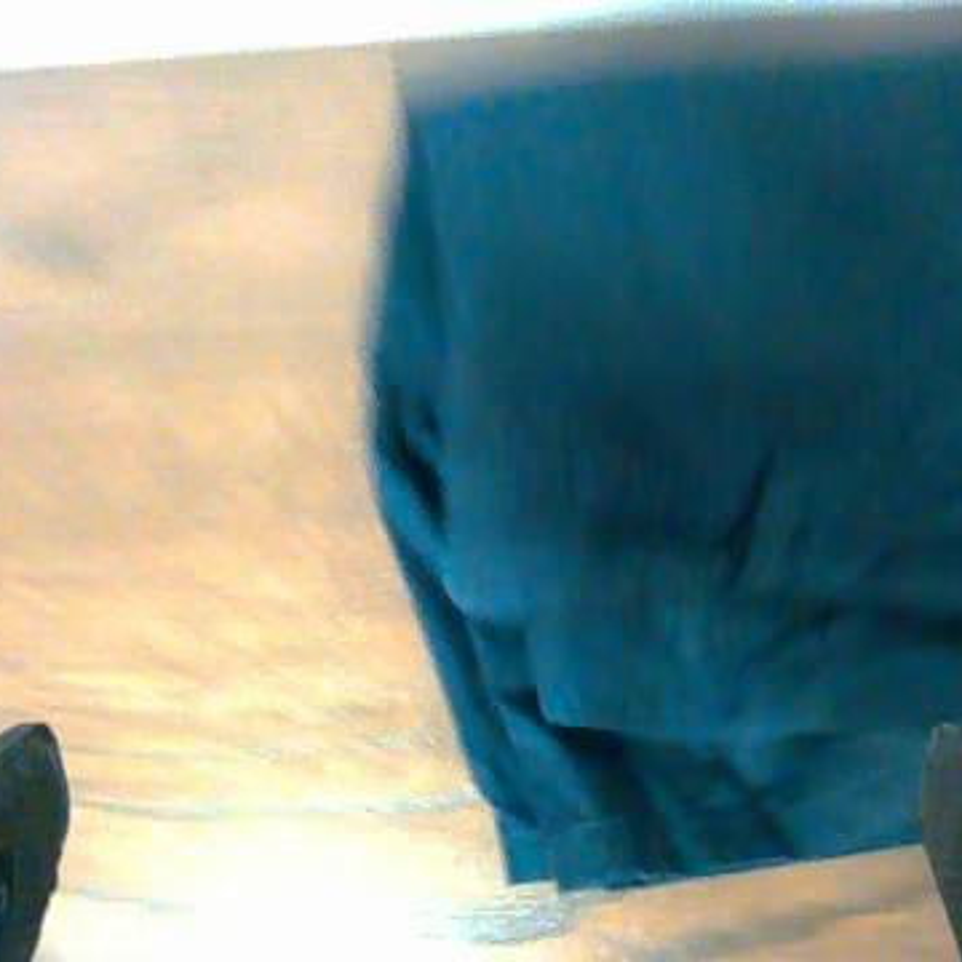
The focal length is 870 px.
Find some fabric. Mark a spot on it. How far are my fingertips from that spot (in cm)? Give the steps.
Where the fingertips would meet: at (484, 796), depth ≈ 9.5 cm
Fabric: at (859, 346), depth ≈ 24.1 cm
Forward = object depth - fingertip depth = 24.1 - 9.5 = 14.6 cm
Right of the fingertips ≈ 10.4 cm
Down from the fingertips ≈ -7.1 cm
Distance = √(forward² + right² + down²) = √(14.6² + 10.4² + (-7.1)²) = 19.3 cm
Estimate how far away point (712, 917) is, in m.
0.24
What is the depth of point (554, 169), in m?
0.26
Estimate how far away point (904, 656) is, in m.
0.23
